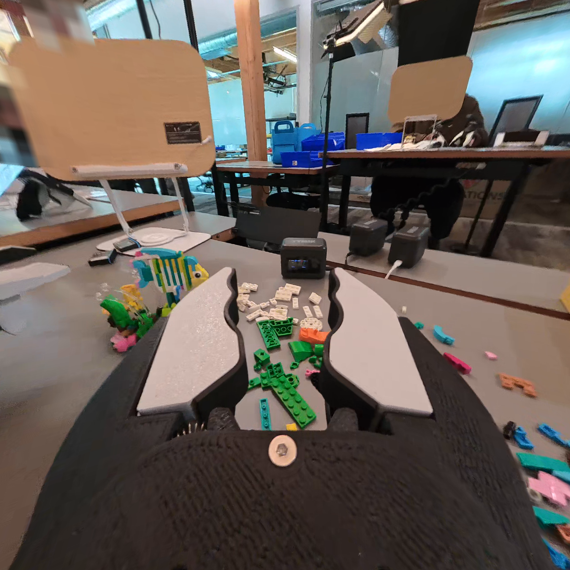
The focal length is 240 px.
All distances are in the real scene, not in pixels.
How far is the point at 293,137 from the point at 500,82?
2.461m

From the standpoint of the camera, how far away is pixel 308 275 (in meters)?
0.404

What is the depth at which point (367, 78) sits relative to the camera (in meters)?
3.016

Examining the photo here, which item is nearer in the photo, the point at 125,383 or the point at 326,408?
the point at 125,383

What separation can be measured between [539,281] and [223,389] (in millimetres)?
537

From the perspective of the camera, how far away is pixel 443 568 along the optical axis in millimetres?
36

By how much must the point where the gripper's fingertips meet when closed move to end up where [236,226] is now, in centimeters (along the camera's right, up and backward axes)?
(-13.7, 15.8, -53.3)

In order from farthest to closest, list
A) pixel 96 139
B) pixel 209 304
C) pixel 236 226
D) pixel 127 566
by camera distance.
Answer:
pixel 236 226
pixel 96 139
pixel 209 304
pixel 127 566

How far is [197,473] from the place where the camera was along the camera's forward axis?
0.152ft

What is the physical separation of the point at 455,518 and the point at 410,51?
1650 mm

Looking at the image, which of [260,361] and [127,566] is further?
[260,361]

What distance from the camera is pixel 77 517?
4.4 cm

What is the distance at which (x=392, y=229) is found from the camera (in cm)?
212.2

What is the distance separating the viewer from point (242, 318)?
322 millimetres

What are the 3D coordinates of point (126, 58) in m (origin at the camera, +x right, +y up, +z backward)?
(-0.295, 0.421, -0.445)

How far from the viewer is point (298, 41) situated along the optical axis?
3162mm

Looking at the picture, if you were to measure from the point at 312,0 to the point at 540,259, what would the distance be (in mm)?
3825

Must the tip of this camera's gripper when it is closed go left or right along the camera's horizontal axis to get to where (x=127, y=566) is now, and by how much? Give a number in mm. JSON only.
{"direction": "left", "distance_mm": 24}

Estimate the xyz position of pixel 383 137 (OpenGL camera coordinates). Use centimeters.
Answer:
(68.4, 102.8, -166.8)

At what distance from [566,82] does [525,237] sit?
1.470 metres

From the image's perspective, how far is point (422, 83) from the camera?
117.0cm

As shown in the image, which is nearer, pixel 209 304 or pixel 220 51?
pixel 209 304

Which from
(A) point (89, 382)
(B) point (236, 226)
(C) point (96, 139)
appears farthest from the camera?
(B) point (236, 226)

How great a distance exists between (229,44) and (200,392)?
5363 millimetres

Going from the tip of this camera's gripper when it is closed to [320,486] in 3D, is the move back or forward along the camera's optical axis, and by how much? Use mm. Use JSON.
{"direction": "back", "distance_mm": 100}

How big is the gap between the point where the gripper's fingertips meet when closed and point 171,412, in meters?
0.097

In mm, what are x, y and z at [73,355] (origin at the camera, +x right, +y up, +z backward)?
(-238, -80, -270)
